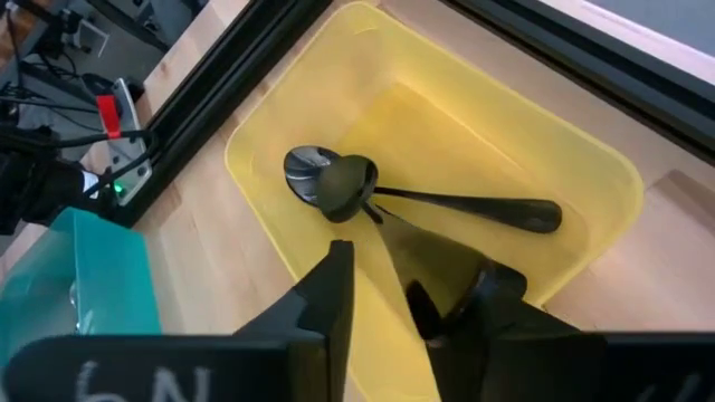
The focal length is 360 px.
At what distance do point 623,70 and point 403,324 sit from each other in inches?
6.68

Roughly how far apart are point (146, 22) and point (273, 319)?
2959 millimetres

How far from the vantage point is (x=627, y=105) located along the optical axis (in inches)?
6.93

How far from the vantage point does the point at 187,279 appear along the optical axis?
312mm

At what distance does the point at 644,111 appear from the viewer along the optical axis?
17.1cm

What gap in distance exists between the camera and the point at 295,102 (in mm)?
236

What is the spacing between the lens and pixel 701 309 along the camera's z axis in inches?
5.75

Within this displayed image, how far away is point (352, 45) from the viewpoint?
228 millimetres

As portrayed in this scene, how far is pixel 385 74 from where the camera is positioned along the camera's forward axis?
10.00 inches

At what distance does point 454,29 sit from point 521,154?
0.355ft

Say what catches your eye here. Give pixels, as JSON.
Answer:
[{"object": "yellow bin", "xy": [581, 169]}]

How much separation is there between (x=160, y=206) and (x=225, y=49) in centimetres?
16.9

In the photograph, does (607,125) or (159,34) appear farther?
(159,34)

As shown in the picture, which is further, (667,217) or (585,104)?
(585,104)

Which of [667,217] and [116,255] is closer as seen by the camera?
[667,217]

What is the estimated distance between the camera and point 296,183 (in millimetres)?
244

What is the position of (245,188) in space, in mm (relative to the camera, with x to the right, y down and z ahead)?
(-65, -6, 216)

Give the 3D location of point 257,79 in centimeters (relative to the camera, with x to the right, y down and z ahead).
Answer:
(-9.2, -11.1, 34.1)
